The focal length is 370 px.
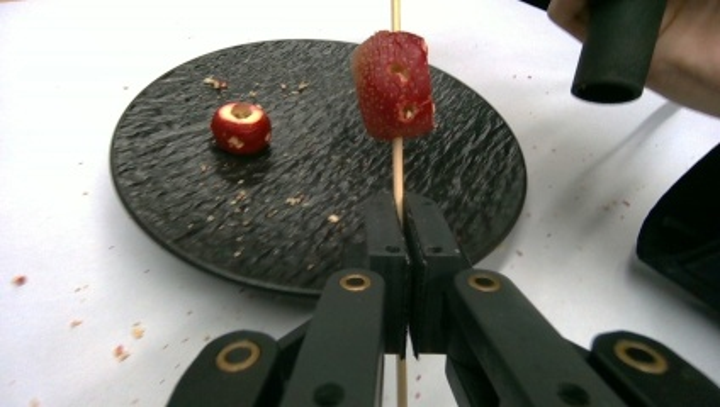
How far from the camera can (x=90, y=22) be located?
0.965 feet

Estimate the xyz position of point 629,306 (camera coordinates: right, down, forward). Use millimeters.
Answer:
(122, 46, 166)

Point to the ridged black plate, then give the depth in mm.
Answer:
[168, 212], 148 mm

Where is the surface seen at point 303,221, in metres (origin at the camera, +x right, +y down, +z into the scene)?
(-0.025, 0.008, 0.164)

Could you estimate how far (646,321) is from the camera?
0.162 m

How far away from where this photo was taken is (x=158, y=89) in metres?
0.203

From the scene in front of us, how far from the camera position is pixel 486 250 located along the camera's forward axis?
0.150m

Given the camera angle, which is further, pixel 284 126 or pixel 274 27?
pixel 274 27

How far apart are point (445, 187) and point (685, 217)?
10.6cm

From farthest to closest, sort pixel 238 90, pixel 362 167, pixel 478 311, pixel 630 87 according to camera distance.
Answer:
pixel 238 90 → pixel 362 167 → pixel 630 87 → pixel 478 311

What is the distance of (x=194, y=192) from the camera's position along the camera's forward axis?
0.162m

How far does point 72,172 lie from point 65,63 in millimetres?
118

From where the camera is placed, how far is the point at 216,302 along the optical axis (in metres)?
0.145

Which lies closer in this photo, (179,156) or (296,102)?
(179,156)

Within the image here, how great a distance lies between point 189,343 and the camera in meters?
0.133

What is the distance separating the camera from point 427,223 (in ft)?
0.292

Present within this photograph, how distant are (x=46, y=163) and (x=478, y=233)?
213mm

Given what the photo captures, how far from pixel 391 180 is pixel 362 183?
0.61 inches
